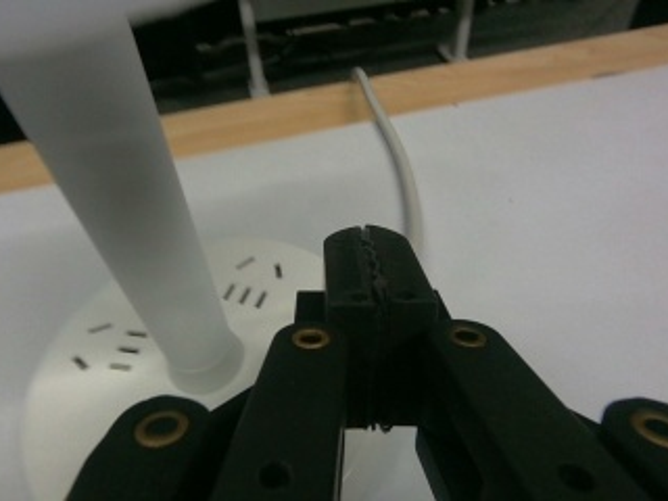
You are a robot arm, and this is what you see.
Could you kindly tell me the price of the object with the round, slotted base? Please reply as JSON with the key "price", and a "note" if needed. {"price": null, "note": "The price can't be told from the photo."}
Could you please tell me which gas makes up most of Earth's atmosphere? Nitrogen
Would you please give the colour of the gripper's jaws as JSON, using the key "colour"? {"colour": "black"}
What depth would a depth sensor at the camera report for point (410, 355)? 7.6 centimetres
I'm checking: the tapered stem at pixel (117, 197) further than 21 centimetres from the camera? True or false? false
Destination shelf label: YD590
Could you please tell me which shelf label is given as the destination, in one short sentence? The destination shelf label is YD590.
Point (69, 330): more than 6 centimetres from the lens or not? True or false? true
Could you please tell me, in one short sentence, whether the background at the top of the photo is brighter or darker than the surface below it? The background at the top is darker than the surface below it.
